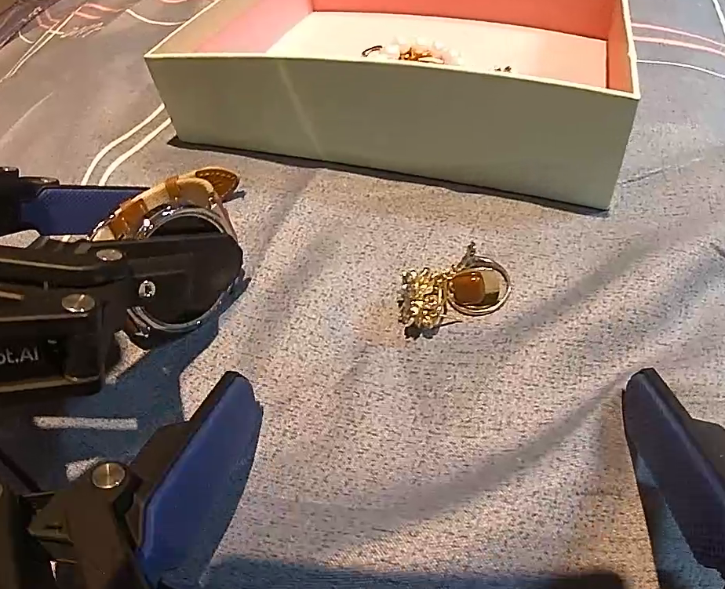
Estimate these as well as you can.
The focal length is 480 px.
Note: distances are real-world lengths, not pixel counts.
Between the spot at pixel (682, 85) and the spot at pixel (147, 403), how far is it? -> ~27.1 centimetres.
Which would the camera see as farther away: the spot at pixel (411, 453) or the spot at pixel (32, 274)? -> The spot at pixel (411, 453).
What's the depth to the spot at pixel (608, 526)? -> ~9.0 centimetres.
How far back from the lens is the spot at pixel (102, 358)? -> ~9.0 centimetres.
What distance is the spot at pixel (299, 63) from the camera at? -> ~15.4 centimetres.
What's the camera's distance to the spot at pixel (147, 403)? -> ~13.4 centimetres.
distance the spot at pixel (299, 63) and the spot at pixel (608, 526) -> ~16.7 centimetres.
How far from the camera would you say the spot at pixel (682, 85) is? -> ~19.0 centimetres.
